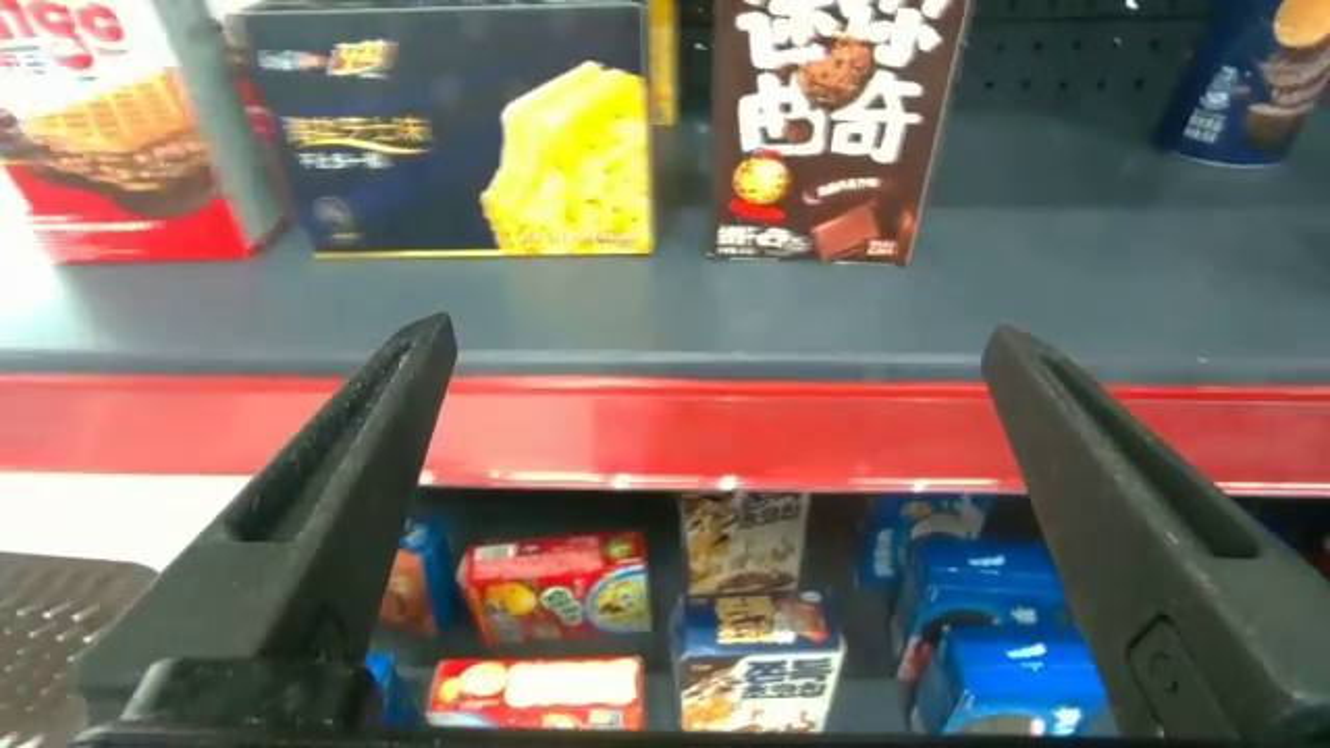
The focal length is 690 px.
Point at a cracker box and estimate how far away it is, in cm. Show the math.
Location: (551, 589)
Edges: (467, 595), (647, 580)
Span in pixels = sqrt((647 - 467)^2 + (595 - 580)^2) = 181 px
Physical span: about 15.7 cm
Distance from the camera = focal length * physical span / span in pixels = 690 * 15.7 / 181 = 59.9 cm
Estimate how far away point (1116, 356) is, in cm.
25.6
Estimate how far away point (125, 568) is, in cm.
25.3
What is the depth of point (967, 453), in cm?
25.2
